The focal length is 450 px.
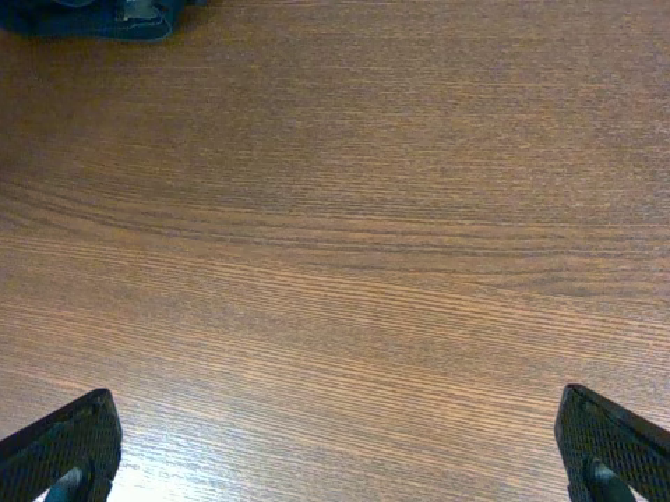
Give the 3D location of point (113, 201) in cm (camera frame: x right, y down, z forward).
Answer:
(-15.4, -3.4, 31.6)

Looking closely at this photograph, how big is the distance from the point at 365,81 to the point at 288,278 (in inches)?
5.19

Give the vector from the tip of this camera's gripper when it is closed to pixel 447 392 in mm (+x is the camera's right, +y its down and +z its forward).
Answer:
(60, 43, 149)

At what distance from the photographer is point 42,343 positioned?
1.025 ft

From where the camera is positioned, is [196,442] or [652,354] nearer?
[652,354]

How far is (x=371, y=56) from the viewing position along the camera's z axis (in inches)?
11.23

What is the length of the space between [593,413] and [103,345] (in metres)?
0.299

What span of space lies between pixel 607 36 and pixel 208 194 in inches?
10.07

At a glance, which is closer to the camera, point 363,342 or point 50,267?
point 363,342

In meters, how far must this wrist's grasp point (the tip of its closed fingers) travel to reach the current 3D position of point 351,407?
0.170

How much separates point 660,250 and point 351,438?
19.2cm

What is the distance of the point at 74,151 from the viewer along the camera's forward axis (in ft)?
1.088

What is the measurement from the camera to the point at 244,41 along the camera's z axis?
31.0cm

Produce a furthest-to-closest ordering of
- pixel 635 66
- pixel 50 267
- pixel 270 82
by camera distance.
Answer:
pixel 50 267, pixel 270 82, pixel 635 66

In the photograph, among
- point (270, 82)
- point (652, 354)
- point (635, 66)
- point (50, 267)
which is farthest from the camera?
point (50, 267)

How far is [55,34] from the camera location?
13.56 inches

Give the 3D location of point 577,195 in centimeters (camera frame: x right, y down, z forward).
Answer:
(13.2, -3.0, 24.3)

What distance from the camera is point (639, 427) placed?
72mm

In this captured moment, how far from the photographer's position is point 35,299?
1.048ft

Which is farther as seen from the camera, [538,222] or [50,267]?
[50,267]

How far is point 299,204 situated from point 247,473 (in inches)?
6.41

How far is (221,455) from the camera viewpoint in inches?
10.63

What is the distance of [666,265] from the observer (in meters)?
0.227

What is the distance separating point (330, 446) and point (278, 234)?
12.8 cm

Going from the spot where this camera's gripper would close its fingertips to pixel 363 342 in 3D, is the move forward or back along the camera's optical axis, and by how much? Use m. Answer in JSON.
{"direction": "forward", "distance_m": 0.164}

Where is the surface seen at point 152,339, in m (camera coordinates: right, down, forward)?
(-0.117, 0.057, 0.292)

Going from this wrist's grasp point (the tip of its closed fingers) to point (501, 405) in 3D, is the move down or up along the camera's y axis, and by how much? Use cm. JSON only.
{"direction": "down", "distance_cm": 4.7}
